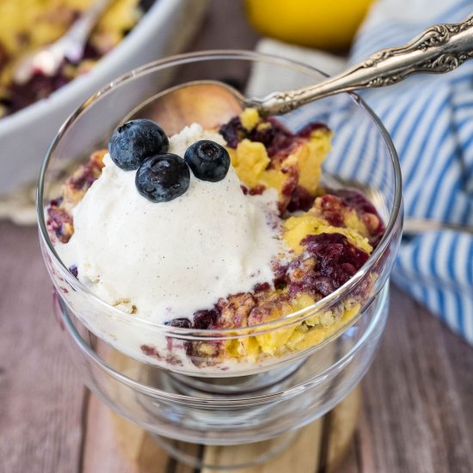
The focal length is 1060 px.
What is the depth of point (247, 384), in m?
0.328
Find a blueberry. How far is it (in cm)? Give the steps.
Position in the image: (137, 143)
Edges: (110, 155), (163, 132)
Apparent size = √((163 − 110)² + (155 − 132)²) = 58 px
Physical size ≈ 1.5 cm
Distance from the camera = focal length × physical size / apparent size = 1060 × 1.5 / 58 = 27.4 cm
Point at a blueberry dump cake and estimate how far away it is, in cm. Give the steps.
Position in the image: (215, 235)
Edges: (47, 211), (367, 255)
Apparent size = √((367 − 47)² + (255 − 211)²) = 323 px
Physical size ≈ 8.4 cm
Distance from the camera = focal length × physical size / apparent size = 1060 × 8.4 / 323 = 27.6 cm
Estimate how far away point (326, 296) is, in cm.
27.0
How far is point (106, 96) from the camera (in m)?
0.320
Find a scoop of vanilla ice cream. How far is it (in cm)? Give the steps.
Position in the image: (171, 241)
Edges: (56, 248), (278, 232)
Apparent size = √((278 − 56)² + (248 − 232)²) = 223 px
Physical size ≈ 5.8 cm
Distance from the camera = focal length × physical size / apparent size = 1060 × 5.8 / 223 = 27.6 cm
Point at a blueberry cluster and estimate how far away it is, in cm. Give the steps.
Position in the image: (163, 163)
Edges: (108, 146), (225, 175)
Apparent size = √((225 − 108)² + (175 − 146)²) = 121 px
Physical size ≈ 3.1 cm
Distance from the camera = focal length × physical size / apparent size = 1060 × 3.1 / 121 = 27.2 cm
